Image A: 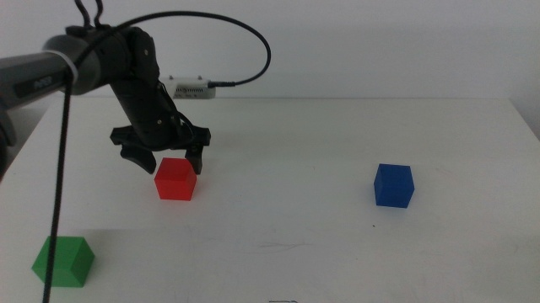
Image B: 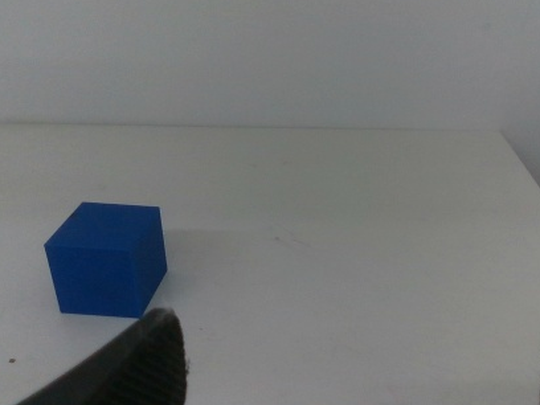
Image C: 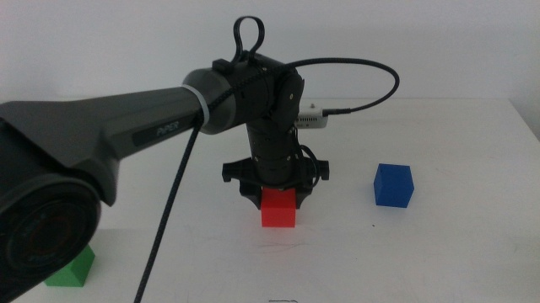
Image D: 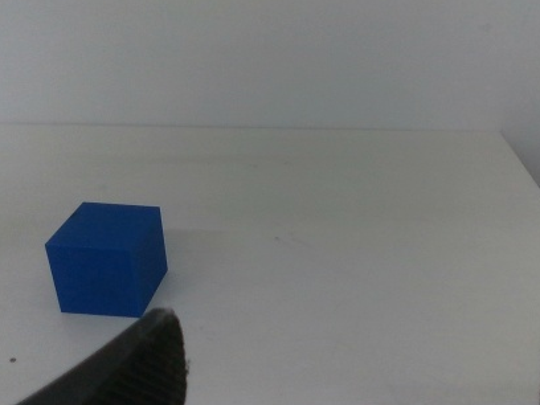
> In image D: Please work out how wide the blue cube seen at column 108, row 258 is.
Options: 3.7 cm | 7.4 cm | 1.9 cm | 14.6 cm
7.4 cm
